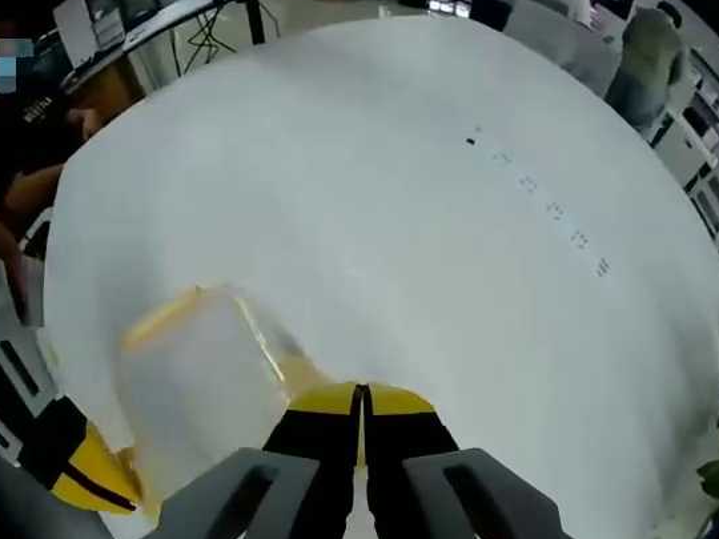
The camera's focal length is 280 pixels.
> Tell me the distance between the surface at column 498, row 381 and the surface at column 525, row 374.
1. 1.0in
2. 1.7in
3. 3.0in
1
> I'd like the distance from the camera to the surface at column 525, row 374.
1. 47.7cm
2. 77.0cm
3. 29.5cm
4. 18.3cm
4
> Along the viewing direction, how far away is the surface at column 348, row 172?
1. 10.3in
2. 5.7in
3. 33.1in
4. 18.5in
1
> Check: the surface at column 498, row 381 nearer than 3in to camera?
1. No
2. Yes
1
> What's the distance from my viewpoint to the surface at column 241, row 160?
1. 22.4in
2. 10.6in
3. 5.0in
2
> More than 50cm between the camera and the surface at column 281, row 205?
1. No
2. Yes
1
